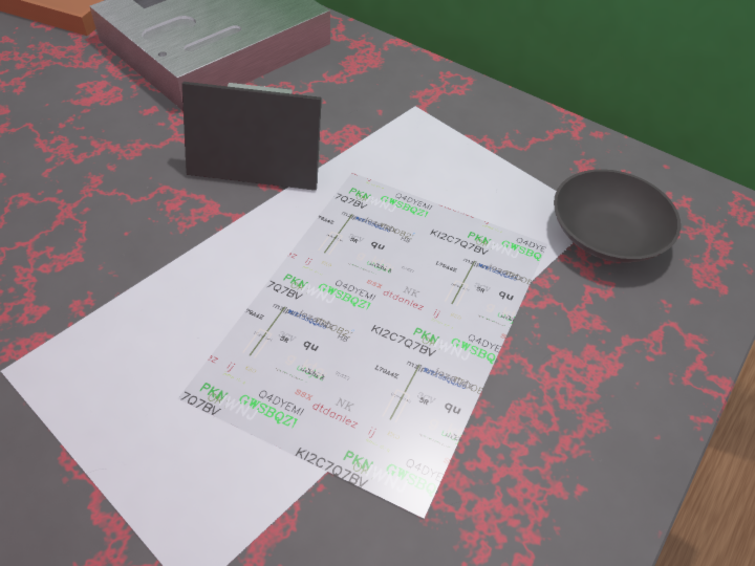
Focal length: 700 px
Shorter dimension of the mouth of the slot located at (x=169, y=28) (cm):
3.0
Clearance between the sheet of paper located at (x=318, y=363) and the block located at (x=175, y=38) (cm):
19.3
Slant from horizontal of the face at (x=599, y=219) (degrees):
0
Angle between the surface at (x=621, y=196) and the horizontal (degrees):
42
